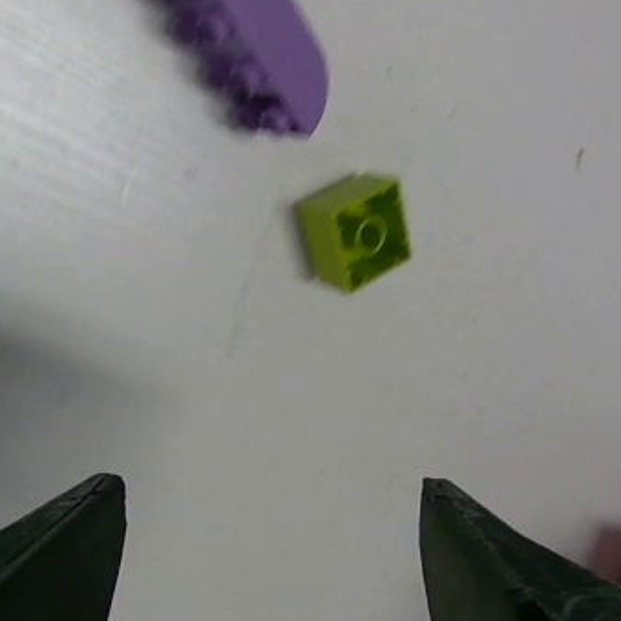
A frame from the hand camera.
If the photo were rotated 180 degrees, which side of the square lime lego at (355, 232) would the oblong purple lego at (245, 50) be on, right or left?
Right

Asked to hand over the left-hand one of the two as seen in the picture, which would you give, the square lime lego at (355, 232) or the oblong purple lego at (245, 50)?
The oblong purple lego

